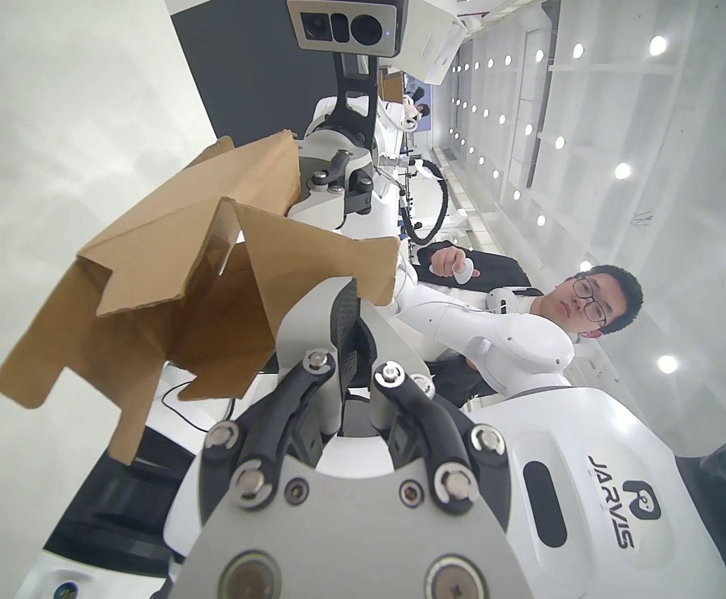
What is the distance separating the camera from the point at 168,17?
37.8 centimetres

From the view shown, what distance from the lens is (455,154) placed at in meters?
7.55

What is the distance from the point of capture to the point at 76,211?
0.28 meters

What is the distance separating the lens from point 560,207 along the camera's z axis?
489.0cm

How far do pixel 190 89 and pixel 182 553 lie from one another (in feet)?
2.25

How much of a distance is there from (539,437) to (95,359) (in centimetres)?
35.4

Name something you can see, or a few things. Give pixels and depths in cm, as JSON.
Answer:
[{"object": "carton", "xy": [169, 271], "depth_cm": 7.6}]

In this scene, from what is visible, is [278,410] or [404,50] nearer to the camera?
[278,410]

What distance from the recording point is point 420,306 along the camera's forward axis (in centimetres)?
48.8

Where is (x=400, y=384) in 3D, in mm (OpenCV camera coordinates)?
(14, 25, 84)

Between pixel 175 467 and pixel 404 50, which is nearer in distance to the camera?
pixel 175 467

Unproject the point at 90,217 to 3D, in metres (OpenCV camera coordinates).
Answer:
(-0.301, -0.098, 0.290)

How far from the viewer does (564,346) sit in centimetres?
40.1

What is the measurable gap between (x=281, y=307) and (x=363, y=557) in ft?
0.32

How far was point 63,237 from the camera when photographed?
264 millimetres

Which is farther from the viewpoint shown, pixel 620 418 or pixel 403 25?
pixel 620 418

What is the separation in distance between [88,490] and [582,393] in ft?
3.33

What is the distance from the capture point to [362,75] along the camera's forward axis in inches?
8.02
